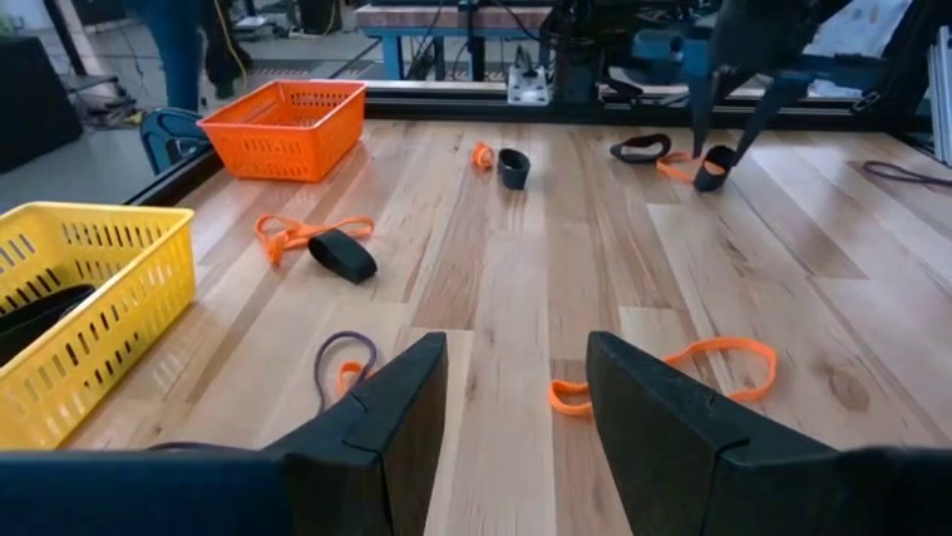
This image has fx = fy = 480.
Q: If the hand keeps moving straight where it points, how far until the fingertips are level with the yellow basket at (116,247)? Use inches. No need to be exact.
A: Approximately 8 in.
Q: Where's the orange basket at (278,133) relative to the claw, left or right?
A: Left.
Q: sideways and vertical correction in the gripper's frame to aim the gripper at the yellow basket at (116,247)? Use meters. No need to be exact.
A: Left by 0.24 m, down by 0.03 m.
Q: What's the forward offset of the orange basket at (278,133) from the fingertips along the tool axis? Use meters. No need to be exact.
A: Approximately 0.34 m.
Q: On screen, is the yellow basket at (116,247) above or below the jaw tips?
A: Above.
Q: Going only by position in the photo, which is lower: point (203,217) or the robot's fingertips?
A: The robot's fingertips.
